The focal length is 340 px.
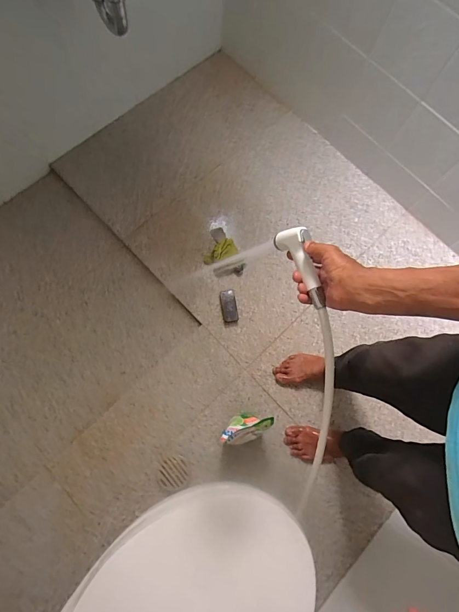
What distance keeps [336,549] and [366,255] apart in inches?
36.14

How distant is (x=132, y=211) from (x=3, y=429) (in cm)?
80.0

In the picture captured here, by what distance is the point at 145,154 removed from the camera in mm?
1287

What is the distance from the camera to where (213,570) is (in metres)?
0.60

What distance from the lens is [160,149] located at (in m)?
1.29

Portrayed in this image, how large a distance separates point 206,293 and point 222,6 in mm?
967

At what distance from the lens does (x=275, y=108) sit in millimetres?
1356

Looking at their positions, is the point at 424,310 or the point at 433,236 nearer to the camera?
the point at 424,310

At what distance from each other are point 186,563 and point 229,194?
3.506 feet

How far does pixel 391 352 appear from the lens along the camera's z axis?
59.9 centimetres

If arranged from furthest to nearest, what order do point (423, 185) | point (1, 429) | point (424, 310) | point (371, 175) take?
point (371, 175), point (423, 185), point (1, 429), point (424, 310)

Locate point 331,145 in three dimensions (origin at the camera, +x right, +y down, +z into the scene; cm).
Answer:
(39.2, -61.6, 130.8)

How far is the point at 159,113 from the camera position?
1341mm

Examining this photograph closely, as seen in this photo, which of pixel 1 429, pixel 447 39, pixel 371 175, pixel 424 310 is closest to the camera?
pixel 424 310

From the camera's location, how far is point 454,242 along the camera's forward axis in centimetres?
117.0

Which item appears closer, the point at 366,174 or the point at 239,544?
the point at 239,544

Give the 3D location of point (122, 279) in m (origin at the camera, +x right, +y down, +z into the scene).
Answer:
(-0.360, -0.090, 1.153)

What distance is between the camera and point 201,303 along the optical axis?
112.5cm

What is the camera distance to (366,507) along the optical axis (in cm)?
98.8

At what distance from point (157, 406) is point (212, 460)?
227 millimetres

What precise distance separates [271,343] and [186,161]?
75.1 centimetres

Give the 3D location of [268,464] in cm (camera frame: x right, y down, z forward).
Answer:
(11.6, 47.0, 101.1)
